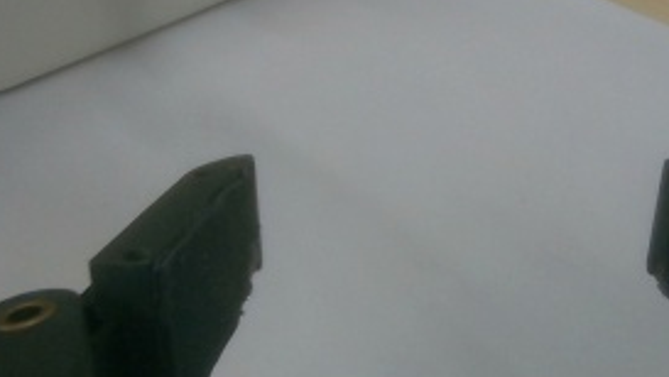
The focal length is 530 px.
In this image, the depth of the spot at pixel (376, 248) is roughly 25.1 centimeters.
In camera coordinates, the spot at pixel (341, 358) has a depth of 21.8 centimeters.
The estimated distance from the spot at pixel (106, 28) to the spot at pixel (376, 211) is 22.9 centimeters.
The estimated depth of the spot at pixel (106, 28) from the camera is 36.5 centimeters.
